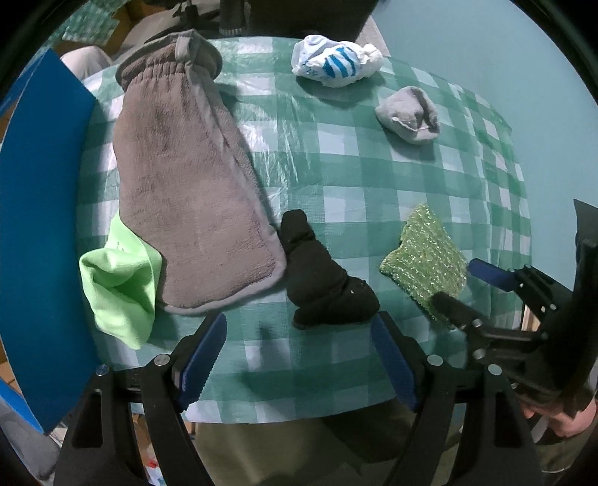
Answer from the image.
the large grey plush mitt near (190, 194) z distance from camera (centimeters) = 12
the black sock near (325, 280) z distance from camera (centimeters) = 13
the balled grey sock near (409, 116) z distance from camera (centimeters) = 13
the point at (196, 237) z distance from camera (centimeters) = 12
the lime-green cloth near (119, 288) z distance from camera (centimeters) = 11
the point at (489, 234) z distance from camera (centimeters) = 18
